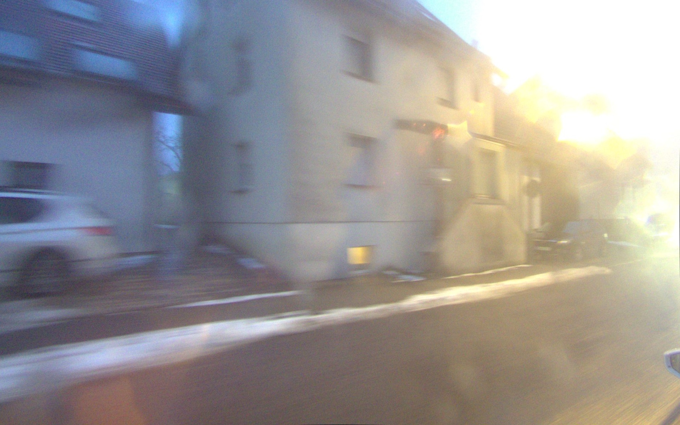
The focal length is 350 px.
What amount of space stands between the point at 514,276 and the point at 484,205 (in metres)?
2.28

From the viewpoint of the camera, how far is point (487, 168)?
35.0 ft

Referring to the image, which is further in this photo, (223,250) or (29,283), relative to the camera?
(223,250)

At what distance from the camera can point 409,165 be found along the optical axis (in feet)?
33.0

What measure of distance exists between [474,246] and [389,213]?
8.31 ft

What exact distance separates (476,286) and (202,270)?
5.94 m

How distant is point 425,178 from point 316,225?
2.96m

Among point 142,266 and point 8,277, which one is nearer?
point 8,277

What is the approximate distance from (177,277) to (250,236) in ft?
7.96

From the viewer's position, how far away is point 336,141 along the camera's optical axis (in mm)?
8423

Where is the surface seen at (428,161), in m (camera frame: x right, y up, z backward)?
(2.11, 1.27, -8.61)

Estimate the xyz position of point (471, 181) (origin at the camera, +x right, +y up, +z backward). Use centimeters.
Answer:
(359, 90, -967)

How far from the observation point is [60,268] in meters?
5.71

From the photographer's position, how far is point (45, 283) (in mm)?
5554

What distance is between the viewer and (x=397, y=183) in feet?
32.0

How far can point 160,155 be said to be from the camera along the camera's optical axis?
8883 millimetres

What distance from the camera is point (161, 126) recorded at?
8.78 metres

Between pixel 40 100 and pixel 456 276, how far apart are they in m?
10.2

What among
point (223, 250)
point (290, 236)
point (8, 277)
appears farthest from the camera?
point (223, 250)

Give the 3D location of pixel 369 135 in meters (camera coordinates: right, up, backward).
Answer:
(0.69, 2.00, -9.13)

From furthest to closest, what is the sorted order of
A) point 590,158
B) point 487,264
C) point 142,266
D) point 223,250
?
1. point 590,158
2. point 487,264
3. point 223,250
4. point 142,266

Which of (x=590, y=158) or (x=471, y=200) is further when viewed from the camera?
(x=590, y=158)

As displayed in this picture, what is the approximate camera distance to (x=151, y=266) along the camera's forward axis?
8.59m
